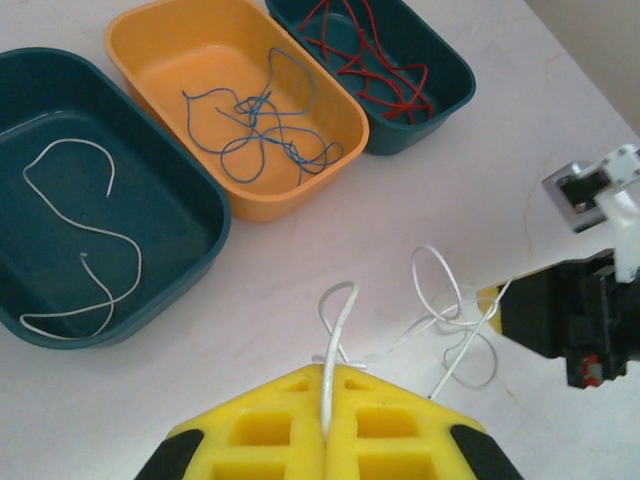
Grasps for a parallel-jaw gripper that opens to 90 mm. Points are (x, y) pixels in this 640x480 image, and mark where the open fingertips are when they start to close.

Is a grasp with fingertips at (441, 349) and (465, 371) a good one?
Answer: Yes

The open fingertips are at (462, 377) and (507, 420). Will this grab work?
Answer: No

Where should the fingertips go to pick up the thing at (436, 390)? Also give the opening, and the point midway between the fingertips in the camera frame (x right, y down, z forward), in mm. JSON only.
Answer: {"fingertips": [[438, 354], [461, 374]], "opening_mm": 27, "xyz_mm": [118, 114, 358]}

